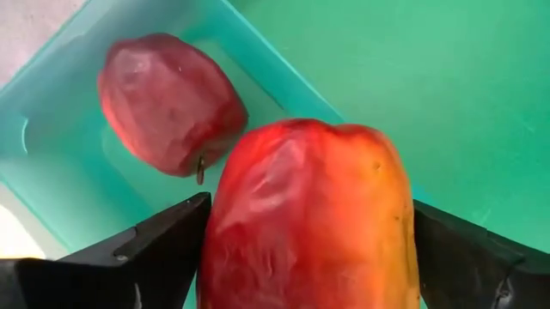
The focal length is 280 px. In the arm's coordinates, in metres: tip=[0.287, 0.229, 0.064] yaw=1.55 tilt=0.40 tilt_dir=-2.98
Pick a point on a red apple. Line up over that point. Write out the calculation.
Red apple: at (310, 224)
Spot straight below the gripper: (303, 205)
Offset right in the picture ≈ 0.001 m
Offset up in the picture ≈ 0.000 m
Picture right, in the arm's axes = (cos(yaw), sin(yaw)) = (cos(1.55), sin(1.55)) = (0.021, 1.000)
Picture up, in the arm's axes = (-sin(yaw), cos(yaw)) = (-1.000, 0.021)
Move = offset right · picture right + offset up · picture up = 0.001 · (0.021, 1.000) + 0.000 · (-1.000, 0.021) = (0.000, 0.001) m
New position = tip + move = (0.287, 0.229) + (0.000, 0.001) = (0.287, 0.230) m
Distance to move = √(0.000² + 0.001²) = 0.001 m
Lined up already (within 0.02 m)? 0.001 < 0.02, so yes
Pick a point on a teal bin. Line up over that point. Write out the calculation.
Teal bin: at (51, 171)
Spot straight below the gripper: (303, 205)
Offset right in the picture ≈ -0.167 m
Offset up in the picture ≈ 0.014 m
Picture right, in the arm's axes = (cos(yaw), sin(yaw)) = (cos(1.55), sin(1.55)) = (0.021, 1.000)
Picture up, in the arm's axes = (-sin(yaw), cos(yaw)) = (-1.000, 0.021)
Move = offset right · picture right + offset up · picture up = -0.167 · (0.021, 1.000) + 0.014 · (-1.000, 0.021) = (-0.018, -0.167) m
New position = tip + move = (0.287, 0.229) + (-0.018, -0.167) = (0.269, 0.062) m
Distance to move = √((-0.018)² + (-0.167)²) = 0.168 m
Lined up already (within 0.02 m)? 0.168 ≥ 0.02, so no
